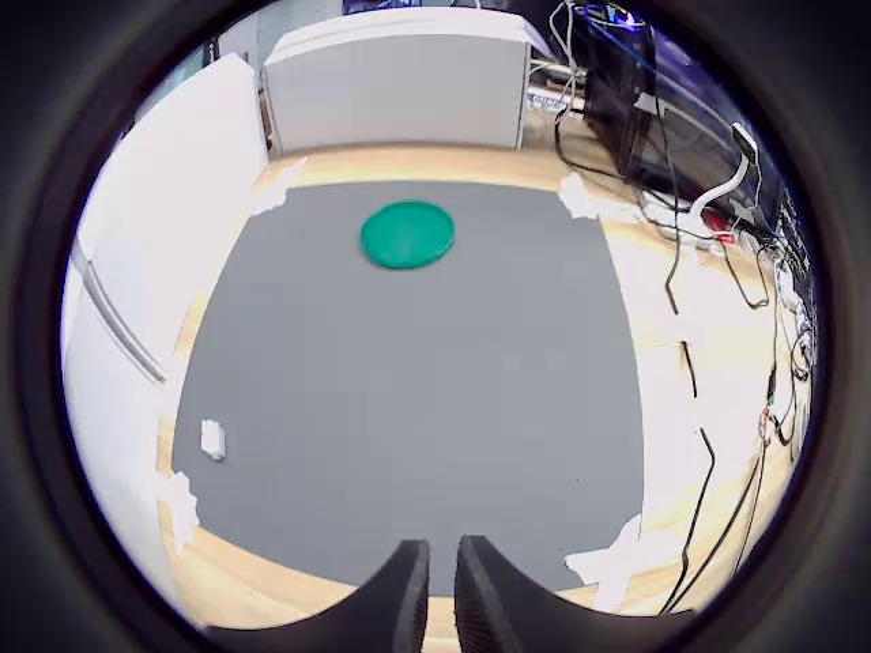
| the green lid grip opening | 9cm |
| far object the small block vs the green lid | the green lid |
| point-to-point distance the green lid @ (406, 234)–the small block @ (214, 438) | 25cm |
